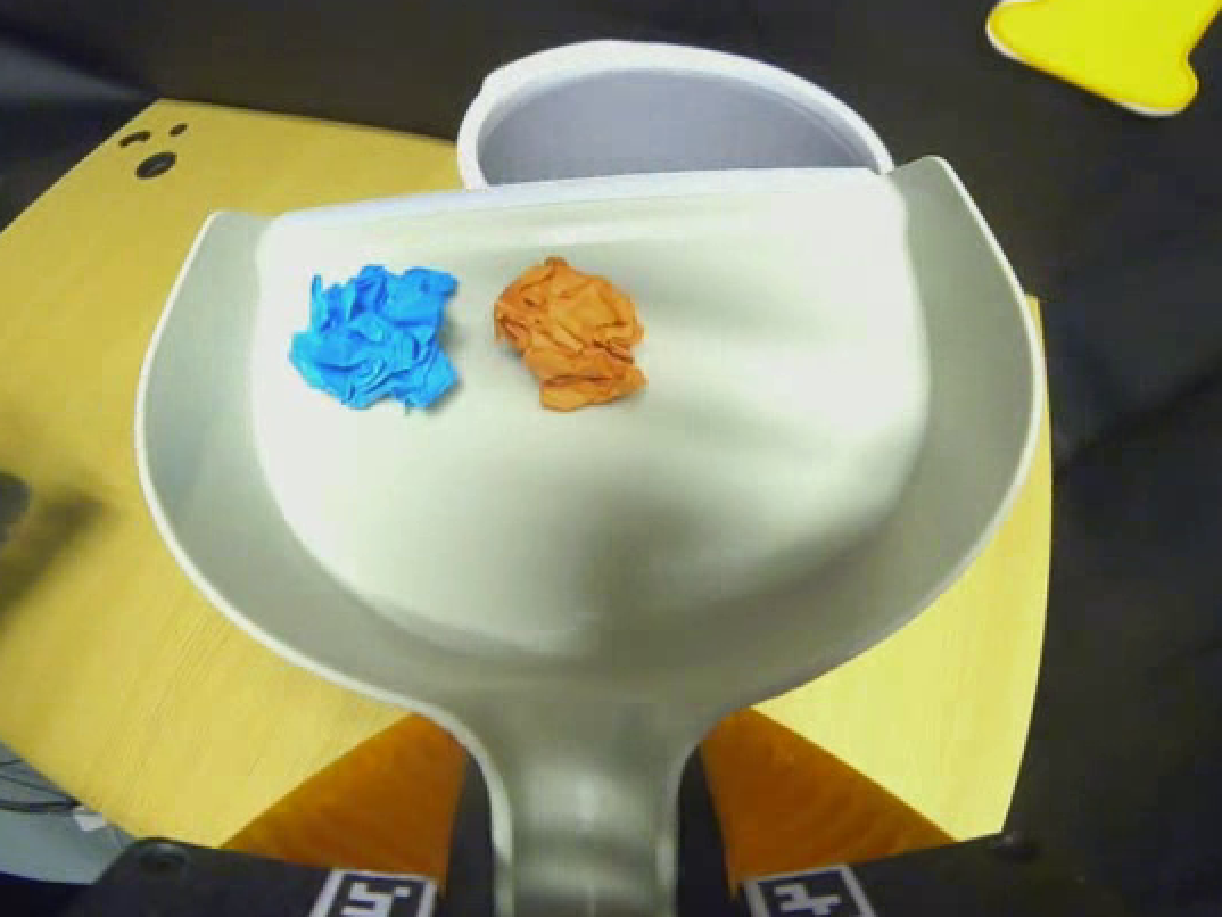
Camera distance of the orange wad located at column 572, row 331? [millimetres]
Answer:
160 millimetres
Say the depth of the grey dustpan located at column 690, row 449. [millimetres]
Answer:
154 millimetres
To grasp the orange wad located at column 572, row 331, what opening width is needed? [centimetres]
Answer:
2.9 centimetres
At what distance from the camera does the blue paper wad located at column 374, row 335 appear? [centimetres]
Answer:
16.4 centimetres
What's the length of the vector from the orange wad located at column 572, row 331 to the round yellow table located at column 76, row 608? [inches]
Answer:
12.8 inches
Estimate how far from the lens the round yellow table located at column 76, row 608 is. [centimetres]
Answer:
29.1 centimetres
